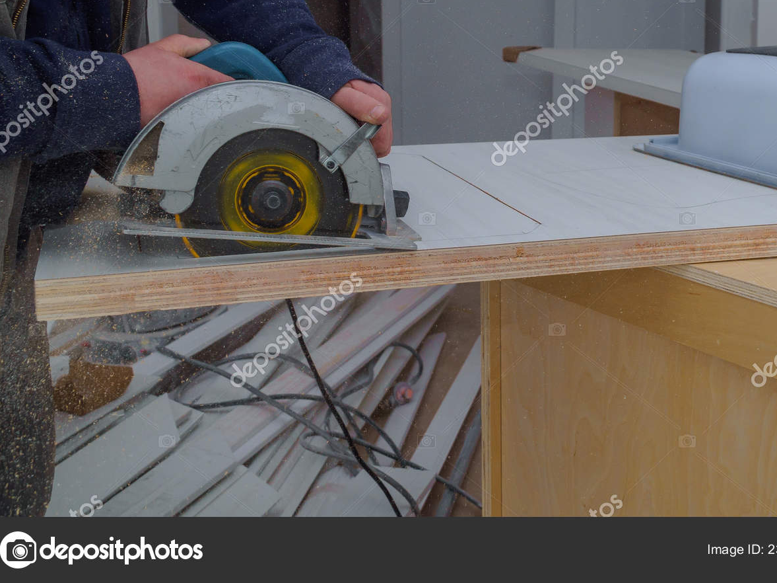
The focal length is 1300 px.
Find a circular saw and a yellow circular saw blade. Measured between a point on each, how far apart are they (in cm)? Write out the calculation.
Circular saw: at (261, 167), depth ≈ 126.6 cm
Yellow circular saw blade: at (242, 205), depth ≈ 126.8 cm
Difference in the image plane ≈ 4.1 cm
Depth difference = 126.8 - 126.6 = 0.2 cm
Distance = √(difference in the image plane² + depth difference²) = √(4.1² + 0.2²) = 4.1 cm
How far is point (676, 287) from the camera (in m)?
1.414
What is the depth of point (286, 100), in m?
1.262
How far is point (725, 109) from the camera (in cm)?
166.2
